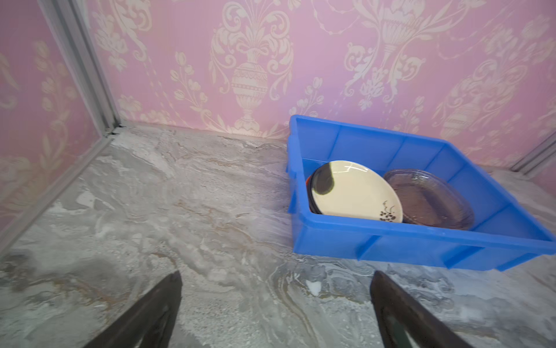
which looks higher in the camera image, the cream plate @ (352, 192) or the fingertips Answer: the cream plate @ (352, 192)
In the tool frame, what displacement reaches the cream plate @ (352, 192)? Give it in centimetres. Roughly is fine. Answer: right: 14, down: 11, forward: 24
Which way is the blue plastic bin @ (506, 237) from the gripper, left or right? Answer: right
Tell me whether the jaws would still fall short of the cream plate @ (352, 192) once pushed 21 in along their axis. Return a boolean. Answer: false
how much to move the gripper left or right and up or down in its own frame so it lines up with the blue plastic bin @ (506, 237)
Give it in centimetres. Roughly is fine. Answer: right: 30, down: 10
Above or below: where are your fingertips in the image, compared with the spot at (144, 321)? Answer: above
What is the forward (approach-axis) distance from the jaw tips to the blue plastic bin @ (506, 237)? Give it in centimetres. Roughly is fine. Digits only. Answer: 12
